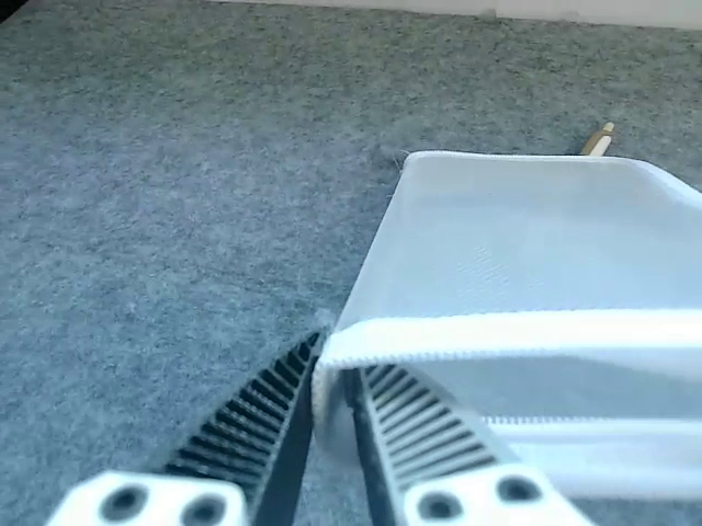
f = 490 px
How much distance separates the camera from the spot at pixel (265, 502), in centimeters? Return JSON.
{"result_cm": 7.9}
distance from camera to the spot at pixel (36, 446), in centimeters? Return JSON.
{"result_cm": 21.1}
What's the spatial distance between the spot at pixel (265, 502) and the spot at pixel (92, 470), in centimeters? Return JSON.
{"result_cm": 16.2}
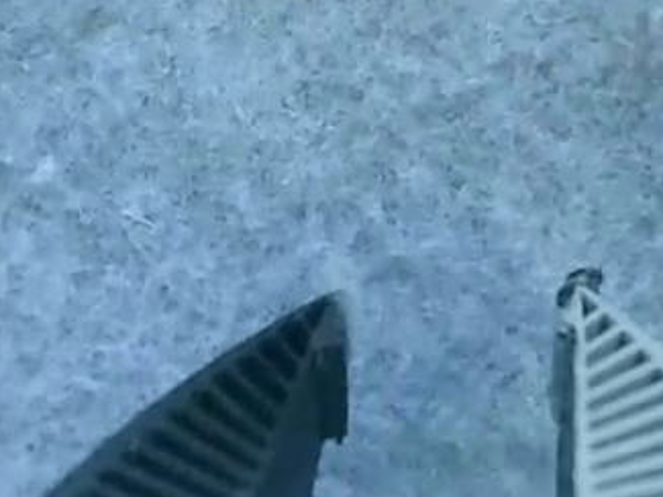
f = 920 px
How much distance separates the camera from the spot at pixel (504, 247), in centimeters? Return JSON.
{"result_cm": 14.2}
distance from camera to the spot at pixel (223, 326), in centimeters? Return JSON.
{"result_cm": 15.0}
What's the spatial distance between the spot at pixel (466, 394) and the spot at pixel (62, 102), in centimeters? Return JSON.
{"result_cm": 8.4}
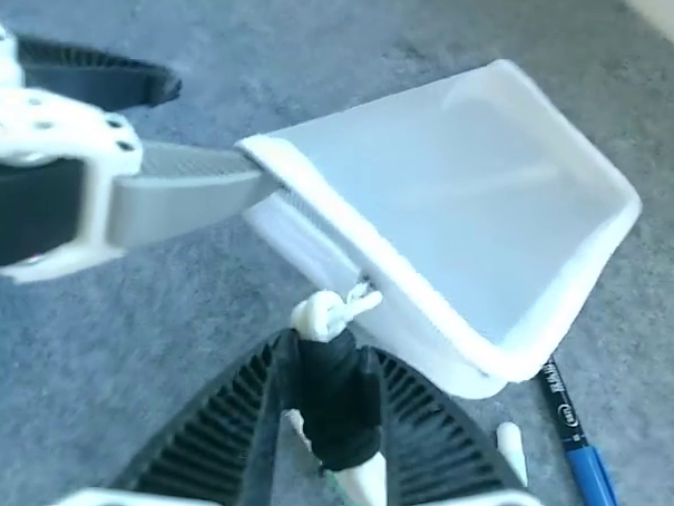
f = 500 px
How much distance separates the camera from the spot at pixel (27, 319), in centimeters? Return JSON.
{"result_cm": 24.0}
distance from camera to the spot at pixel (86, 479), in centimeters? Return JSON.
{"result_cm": 21.7}
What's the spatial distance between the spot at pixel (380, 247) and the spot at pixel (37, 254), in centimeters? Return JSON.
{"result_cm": 10.2}
